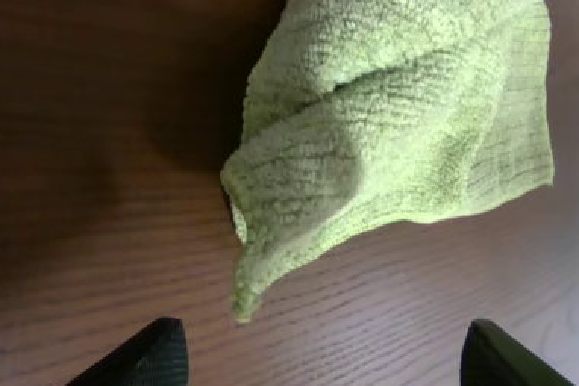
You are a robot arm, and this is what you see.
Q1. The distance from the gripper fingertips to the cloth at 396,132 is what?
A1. My estimate: 6.7 centimetres.

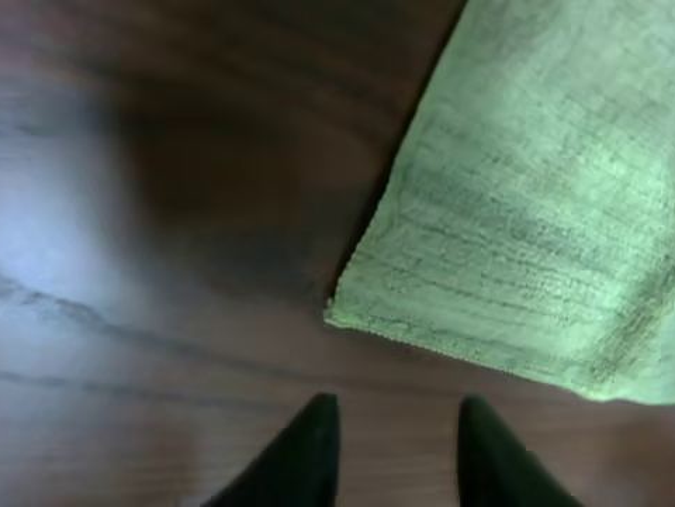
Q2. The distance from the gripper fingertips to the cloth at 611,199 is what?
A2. My estimate: 14.1 centimetres.

